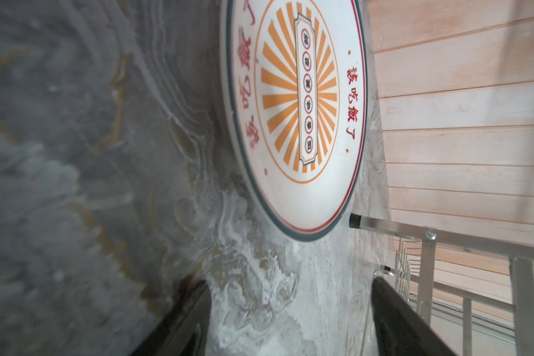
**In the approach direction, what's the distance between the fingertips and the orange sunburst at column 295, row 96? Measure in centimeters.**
7.9 centimeters

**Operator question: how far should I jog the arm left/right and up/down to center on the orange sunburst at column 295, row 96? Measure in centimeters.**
0.5 centimeters right, 6.0 centimeters up

